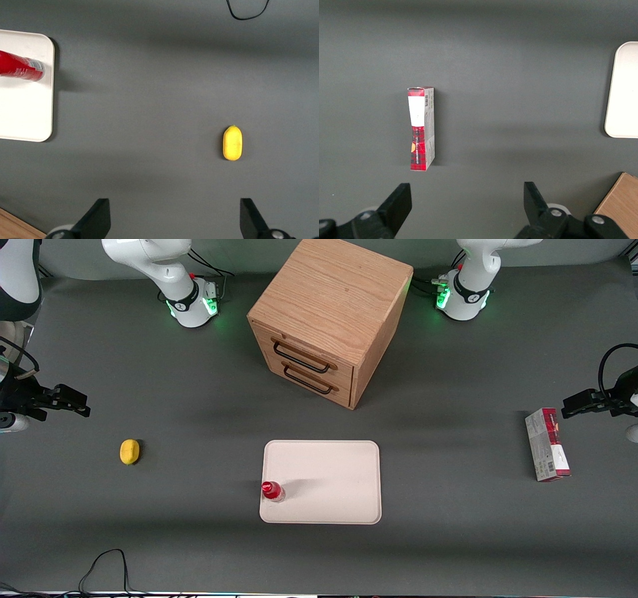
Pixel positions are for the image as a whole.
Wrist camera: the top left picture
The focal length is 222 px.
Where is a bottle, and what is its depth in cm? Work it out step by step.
Location: (22, 68)
Endpoints: (20, 77), (23, 57)
Apparent size = √((23 - 20)² + (77 - 57)²) = 20 px
Physical size ≈ 4.5 cm
Depth = focal length · physical size / apparent size = 222 · 4.5 / 20 = 50.0 cm
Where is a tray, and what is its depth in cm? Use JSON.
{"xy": [34, 112], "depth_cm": 55.8}
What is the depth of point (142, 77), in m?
0.555
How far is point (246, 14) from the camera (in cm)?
54.3
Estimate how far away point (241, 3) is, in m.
0.540
